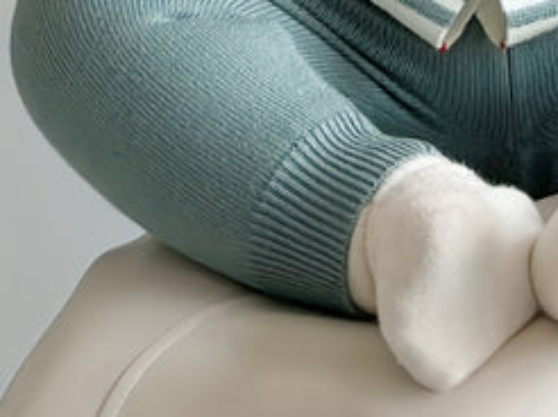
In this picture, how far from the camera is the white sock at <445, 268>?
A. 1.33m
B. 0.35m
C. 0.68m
A
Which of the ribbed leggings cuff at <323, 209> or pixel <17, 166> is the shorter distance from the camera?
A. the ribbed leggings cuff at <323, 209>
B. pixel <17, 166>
A
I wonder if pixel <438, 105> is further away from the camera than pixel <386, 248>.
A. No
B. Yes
B
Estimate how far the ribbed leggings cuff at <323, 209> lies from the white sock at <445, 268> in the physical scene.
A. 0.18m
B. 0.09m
B
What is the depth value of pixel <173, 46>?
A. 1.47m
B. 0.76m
A
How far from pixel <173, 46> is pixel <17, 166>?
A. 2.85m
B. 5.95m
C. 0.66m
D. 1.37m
C
